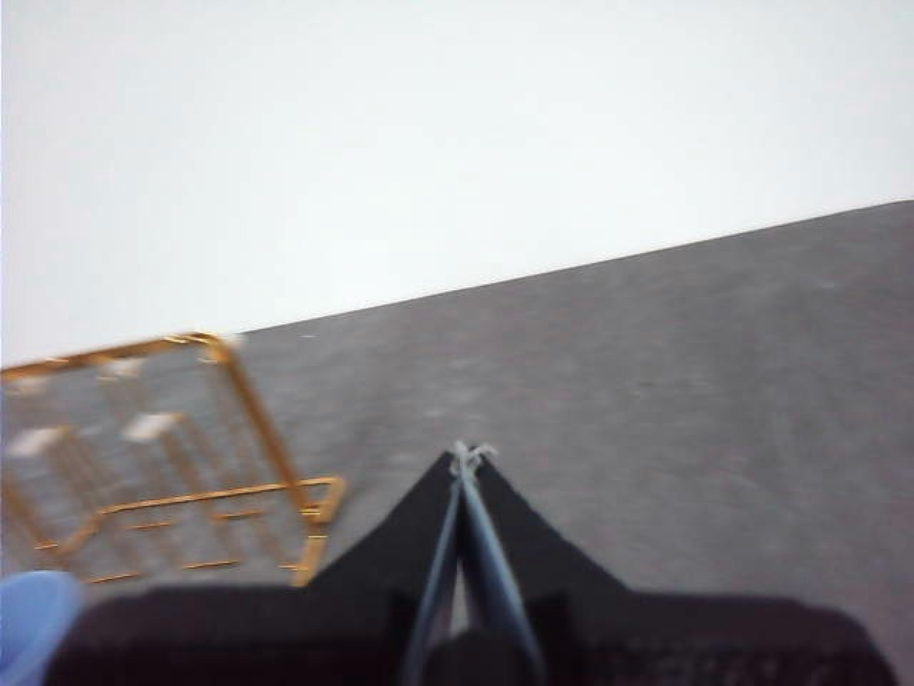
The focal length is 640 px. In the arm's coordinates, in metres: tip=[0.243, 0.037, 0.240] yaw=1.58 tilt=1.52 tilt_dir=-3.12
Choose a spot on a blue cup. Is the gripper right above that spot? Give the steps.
Blue cup: at (39, 600)
Where the gripper would land: below the picture
Gap right in the picture ≈ -0.258 m
Gap up in the picture ≈ 0.140 m
Picture right, in the arm's axes = (cos(yaw), sin(yaw)) = (cos(1.58), sin(1.58)) = (-0.009, 1.000)
Picture up, in the arm's axes = (-sin(yaw), cos(yaw)) = (-1.000, -0.009)
Move = gap right * picture right + gap up * picture up = -0.258 * (-0.009, 1.000) + 0.140 * (-1.000, -0.009) = (-0.138, -0.259) m
New position = tip + move = (0.243, 0.037) + (-0.138, -0.259) = (0.105, -0.222) m
Distance to move = sqrt((-0.138)^2 + (-0.259)^2) = 0.293 m
Lined up (within 0.02 m)? 0.293 >= 0.02, so no
